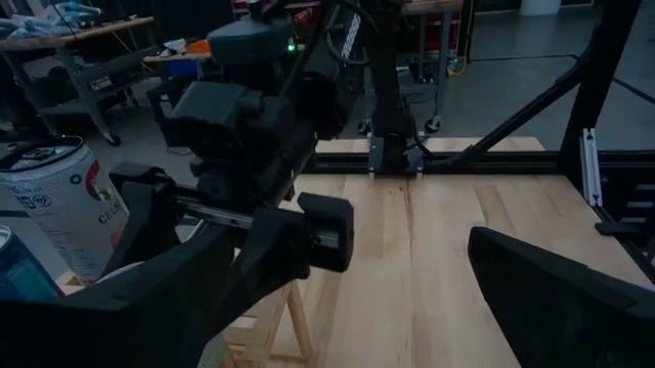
Looking at the gripper, is the can near (53, 177) off to its left or its right?
[A] left
[B] right
=> A
In the direction the gripper is pointing, how far off is the lid near (37, 154)?
[A] 298 millimeters
[B] 142 millimeters
[C] 625 millimeters
=> B
Tell me whether the lid near (37, 154) is left or right of the end effector.
[A] right
[B] left
=> B
how far in front of the tool tip is the can near (53, 177), along the approach
[A] 48 millimeters
[B] 120 millimeters
[C] 30 millimeters
[D] 76 millimeters
=> B
